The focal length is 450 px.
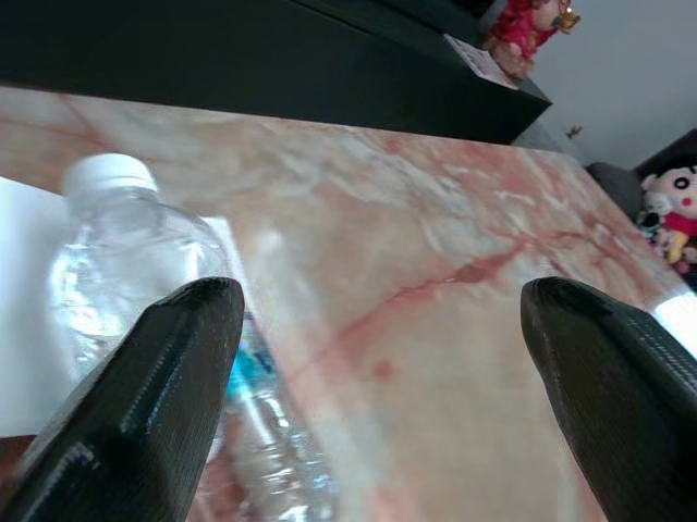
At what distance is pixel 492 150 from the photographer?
1.683ft

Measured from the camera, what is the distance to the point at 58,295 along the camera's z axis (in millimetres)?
140

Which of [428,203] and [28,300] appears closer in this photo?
[28,300]

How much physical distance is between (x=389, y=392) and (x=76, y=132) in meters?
0.19

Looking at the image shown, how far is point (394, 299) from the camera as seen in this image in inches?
10.24

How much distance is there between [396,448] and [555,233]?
0.35m

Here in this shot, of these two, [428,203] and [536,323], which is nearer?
[536,323]

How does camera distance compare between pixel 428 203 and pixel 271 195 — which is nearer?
pixel 271 195

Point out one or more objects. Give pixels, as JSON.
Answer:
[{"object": "clear plastic bottle", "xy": [142, 283]}]

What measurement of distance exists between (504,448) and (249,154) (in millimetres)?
220

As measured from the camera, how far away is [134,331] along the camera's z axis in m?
0.07

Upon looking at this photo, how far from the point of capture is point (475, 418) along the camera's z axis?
0.24m

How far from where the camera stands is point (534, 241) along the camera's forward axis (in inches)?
16.68

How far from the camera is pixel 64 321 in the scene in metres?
0.14

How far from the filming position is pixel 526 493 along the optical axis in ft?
0.74

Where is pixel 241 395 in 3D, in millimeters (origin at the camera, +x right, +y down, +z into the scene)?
(-36, 45, 147)

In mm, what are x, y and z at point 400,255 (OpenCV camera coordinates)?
(32, -2, 290)

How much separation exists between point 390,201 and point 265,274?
0.14 metres
